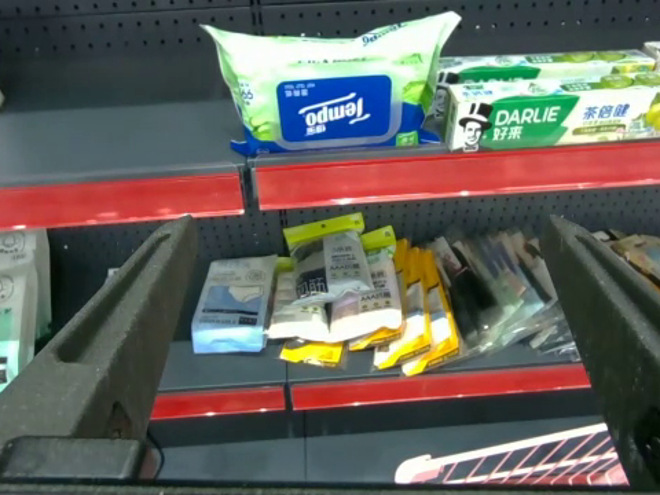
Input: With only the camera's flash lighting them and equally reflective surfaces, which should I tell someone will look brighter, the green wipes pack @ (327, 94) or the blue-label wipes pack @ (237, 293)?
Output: The green wipes pack.
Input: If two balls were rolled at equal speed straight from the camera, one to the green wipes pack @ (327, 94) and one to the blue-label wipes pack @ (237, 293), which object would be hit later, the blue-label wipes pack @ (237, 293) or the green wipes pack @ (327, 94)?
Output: The blue-label wipes pack.
